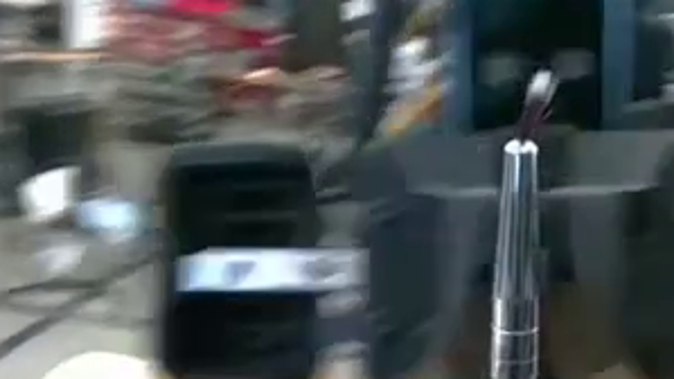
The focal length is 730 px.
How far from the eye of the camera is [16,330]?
8.979 ft

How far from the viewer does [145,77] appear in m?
4.79

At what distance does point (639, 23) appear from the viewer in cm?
18.8

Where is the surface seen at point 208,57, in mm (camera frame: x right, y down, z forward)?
(-777, -808, 4871)

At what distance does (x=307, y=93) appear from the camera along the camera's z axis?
5.01 m

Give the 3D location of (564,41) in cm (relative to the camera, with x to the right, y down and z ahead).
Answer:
(6.0, -3.9, 19.2)

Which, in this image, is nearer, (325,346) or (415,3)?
(325,346)

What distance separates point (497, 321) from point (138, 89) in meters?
4.87

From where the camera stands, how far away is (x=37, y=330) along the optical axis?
275.5 cm

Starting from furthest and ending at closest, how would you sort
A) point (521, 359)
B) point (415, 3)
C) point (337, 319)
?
point (415, 3)
point (337, 319)
point (521, 359)

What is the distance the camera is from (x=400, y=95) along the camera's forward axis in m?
0.89

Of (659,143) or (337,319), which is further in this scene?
(337,319)

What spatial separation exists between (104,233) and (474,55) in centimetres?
301.5

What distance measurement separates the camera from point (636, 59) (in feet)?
0.62

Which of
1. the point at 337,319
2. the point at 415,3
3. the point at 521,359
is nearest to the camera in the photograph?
the point at 521,359

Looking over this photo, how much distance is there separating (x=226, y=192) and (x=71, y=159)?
3469 mm

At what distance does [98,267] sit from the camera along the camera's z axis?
3.07m

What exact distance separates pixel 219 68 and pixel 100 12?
28.76 inches

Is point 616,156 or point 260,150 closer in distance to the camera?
point 616,156

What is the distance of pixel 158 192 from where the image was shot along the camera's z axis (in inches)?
7.54

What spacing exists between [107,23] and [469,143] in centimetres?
481.9

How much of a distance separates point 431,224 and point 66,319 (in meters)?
2.94

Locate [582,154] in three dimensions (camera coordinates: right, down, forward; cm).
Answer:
(5.4, -0.8, 15.8)
